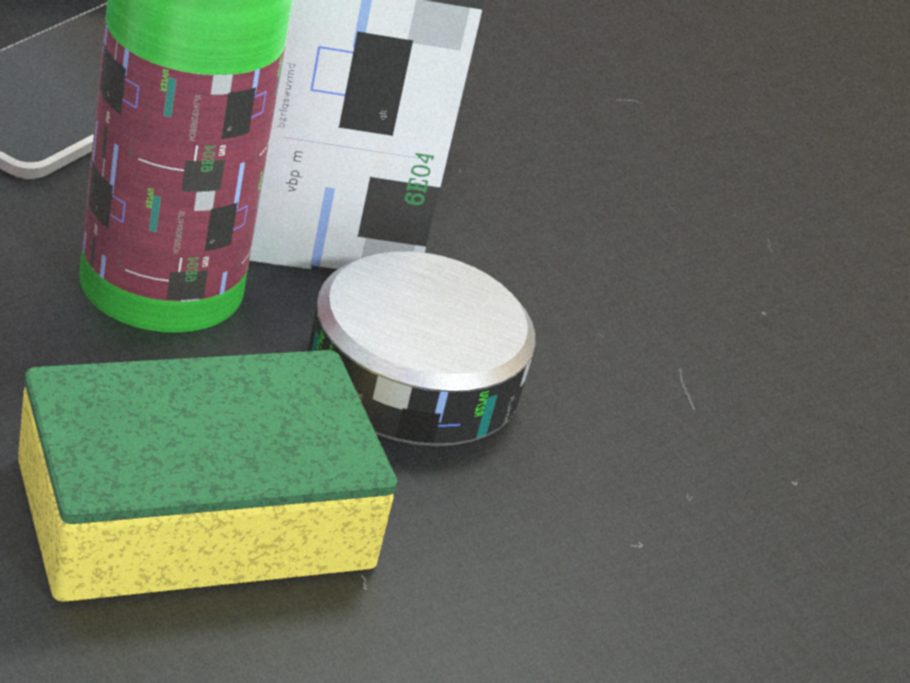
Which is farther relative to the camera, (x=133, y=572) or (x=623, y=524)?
(x=623, y=524)

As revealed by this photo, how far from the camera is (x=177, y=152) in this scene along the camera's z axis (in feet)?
2.199

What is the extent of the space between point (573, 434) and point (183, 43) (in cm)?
21.3

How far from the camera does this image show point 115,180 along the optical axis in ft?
2.252

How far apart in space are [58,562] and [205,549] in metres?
0.047

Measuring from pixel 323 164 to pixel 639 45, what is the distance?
315 millimetres

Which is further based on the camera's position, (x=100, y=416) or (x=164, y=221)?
(x=164, y=221)

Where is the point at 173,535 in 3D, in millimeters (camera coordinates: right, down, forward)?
(-90, 62, 593)

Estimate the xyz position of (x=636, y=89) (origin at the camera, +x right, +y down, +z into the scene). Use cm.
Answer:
(9.4, -13.0, 96.0)

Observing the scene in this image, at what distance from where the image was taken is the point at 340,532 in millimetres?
619

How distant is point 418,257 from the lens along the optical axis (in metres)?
0.733

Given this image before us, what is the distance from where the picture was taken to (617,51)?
990 millimetres

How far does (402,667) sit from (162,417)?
11.4 cm

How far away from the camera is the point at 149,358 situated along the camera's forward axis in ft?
2.312

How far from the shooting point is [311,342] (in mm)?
707

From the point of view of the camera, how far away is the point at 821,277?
33.47 inches

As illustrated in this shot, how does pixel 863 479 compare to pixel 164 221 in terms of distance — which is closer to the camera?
pixel 164 221
